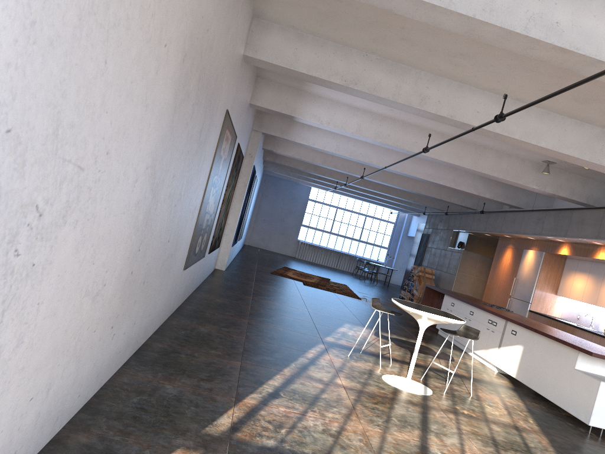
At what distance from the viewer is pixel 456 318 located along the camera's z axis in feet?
20.3

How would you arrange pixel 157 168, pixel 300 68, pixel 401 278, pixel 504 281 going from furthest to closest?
pixel 401 278 → pixel 504 281 → pixel 300 68 → pixel 157 168

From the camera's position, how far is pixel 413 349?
8.93 metres

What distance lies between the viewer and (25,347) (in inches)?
85.6

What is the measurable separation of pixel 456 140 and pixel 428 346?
3.98 meters

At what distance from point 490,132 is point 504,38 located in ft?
9.91

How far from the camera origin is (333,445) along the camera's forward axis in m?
3.88

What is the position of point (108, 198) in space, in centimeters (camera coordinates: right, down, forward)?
(-114, -21, 275)

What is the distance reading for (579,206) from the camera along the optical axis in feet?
40.5

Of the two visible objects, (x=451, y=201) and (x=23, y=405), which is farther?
(x=451, y=201)

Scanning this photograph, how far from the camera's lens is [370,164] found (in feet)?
42.6

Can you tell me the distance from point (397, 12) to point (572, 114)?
3926mm

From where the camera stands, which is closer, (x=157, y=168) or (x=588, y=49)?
(x=157, y=168)

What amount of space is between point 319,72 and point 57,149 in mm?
5361

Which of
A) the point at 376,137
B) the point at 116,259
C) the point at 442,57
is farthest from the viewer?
the point at 376,137

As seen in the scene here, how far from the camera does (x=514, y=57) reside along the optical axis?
19.2ft

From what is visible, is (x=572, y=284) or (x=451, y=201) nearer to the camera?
(x=572, y=284)

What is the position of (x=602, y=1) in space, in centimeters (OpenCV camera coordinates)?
(227, -194, 428)

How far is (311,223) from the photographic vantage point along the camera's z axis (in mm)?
26059

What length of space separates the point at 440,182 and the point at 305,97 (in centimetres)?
482

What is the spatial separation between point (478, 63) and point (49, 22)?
558cm

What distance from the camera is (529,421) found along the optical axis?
6140mm

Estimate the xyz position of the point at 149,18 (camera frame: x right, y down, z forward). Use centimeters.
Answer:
(-88, -110, 263)
